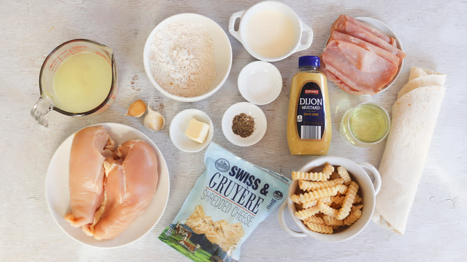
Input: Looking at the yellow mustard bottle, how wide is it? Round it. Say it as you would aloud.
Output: seven centimetres
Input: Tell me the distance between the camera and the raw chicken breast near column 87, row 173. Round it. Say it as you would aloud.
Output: fifty-eight centimetres
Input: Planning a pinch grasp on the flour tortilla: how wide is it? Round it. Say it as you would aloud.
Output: eight centimetres
